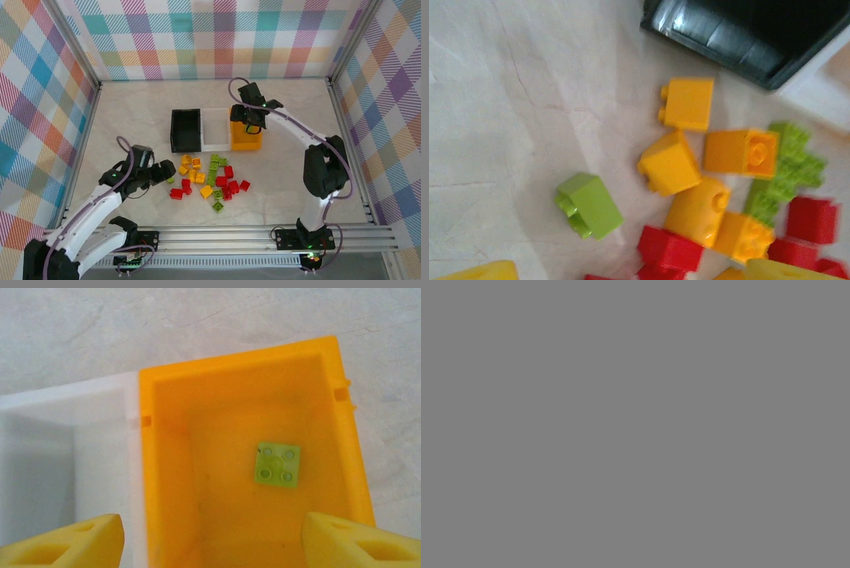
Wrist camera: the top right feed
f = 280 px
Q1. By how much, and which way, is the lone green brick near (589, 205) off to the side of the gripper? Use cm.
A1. Probably 2.1 cm left.

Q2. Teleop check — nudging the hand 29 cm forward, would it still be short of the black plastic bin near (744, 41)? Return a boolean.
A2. false

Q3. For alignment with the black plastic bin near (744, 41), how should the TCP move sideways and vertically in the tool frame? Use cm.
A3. Just 7.6 cm right and 6.9 cm up.

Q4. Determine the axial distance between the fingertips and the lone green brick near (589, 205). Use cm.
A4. 5.6 cm more.

